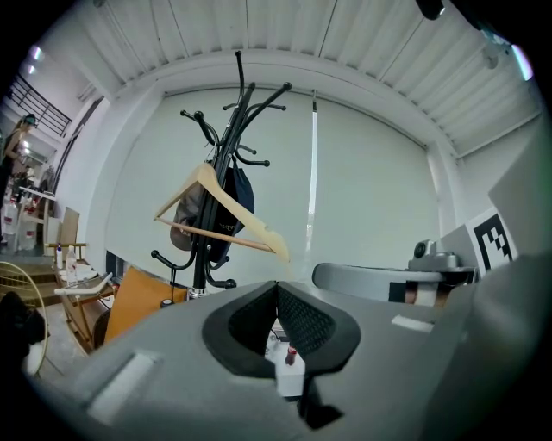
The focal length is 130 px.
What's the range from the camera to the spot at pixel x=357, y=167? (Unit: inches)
Roughly 35.4 inches.
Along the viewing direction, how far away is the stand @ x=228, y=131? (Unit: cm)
Roughly 32.4 centimeters.
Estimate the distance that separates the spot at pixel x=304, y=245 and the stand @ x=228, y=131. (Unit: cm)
Roughly 68.6 centimeters.
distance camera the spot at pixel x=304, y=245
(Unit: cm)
Roughly 77.6 centimeters.
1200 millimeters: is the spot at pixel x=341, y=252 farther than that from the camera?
No.
